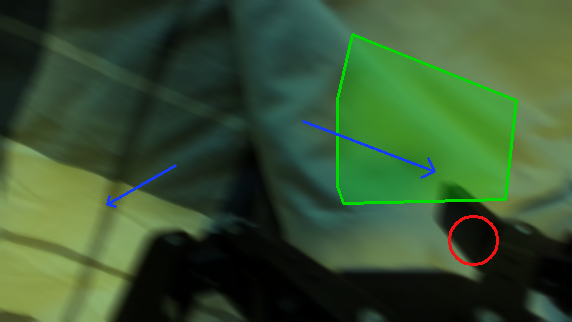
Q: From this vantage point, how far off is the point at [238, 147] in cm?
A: 23.8 cm
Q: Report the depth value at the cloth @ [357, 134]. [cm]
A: 20.1 cm
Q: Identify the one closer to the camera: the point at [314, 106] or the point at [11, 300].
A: the point at [314, 106]
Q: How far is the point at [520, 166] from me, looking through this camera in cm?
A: 21.2 cm
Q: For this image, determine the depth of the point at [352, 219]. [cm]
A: 20.9 cm
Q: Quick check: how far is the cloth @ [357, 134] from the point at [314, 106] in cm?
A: 3.2 cm
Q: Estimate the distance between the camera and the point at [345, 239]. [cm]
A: 20.8 cm
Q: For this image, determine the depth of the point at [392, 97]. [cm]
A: 19.4 cm
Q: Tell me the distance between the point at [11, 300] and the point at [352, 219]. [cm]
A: 29.4 cm
